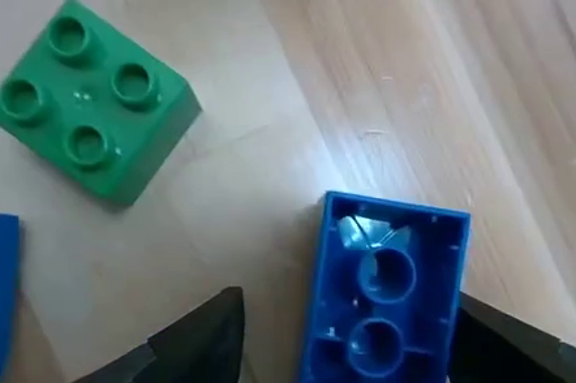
1. Which side of the blue brick at column 378, row 326, right or left from the camera's view, can a gripper come in from sideways with no risk of bumping the green block at column 91, row 102?
right
2. If an outpainting tool extended the scene outward past the blue brick at column 378, row 326, away from the green block at column 91, row 102, which border would grow, right or left?
right
